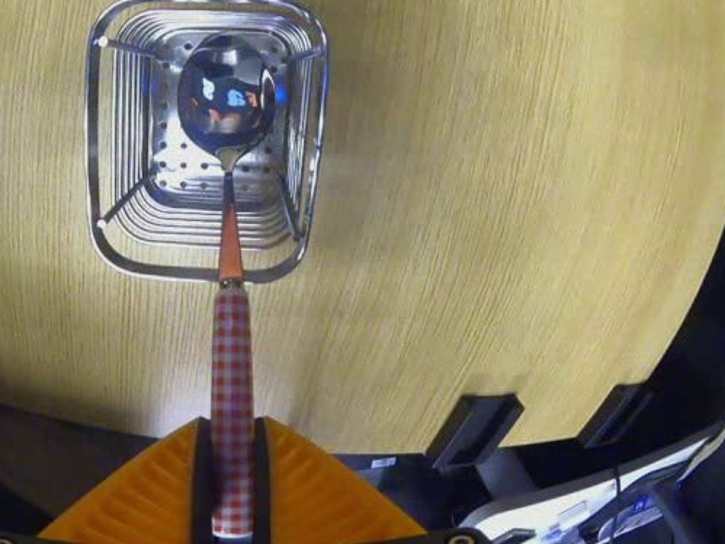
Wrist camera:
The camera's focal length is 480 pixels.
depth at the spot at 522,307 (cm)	31
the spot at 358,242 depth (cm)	27
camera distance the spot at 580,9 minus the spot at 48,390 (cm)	-5
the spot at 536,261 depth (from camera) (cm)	30
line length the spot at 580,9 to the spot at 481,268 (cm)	19
